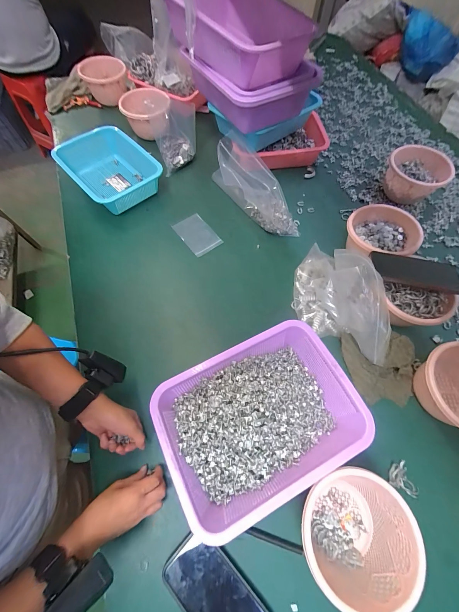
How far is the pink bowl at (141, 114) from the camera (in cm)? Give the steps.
Opposite edges: (144, 87), (144, 140)
True size ≈ 16.3 cm
Size in pixels = 140 − 87 = 53 px
Focal length ≈ 250 px
Distance from the camera = focal length × true size ÷ size in pixels = 250 × 16.3 ÷ 53 = 76.9 cm
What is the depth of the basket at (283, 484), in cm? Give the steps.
Opposite edges: (172, 481), (342, 368)
True size ≈ 34.4 cm
Size in pixels = √((342 − 172)² + (481 − 368)²) = 204 px
Distance from the camera = focal length × true size ÷ size in pixels = 250 × 34.4 ÷ 204 = 42.2 cm
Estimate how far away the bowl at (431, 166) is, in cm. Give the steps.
Opposite edges: (384, 174), (455, 174)
True size ≈ 18.4 cm
Size in pixels = 455 − 384 = 71 px
Distance from the camera = focal length × true size ÷ size in pixels = 250 × 18.4 ÷ 71 = 64.8 cm
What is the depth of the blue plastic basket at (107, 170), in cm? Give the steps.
Opposite edges: (79, 135), (144, 200)
True size ≈ 25.2 cm
Size in pixels = √((144 − 79)² + (200 − 135)²) = 92 px
Distance from the camera = focal length × true size ÷ size in pixels = 250 × 25.2 ÷ 92 = 68.5 cm
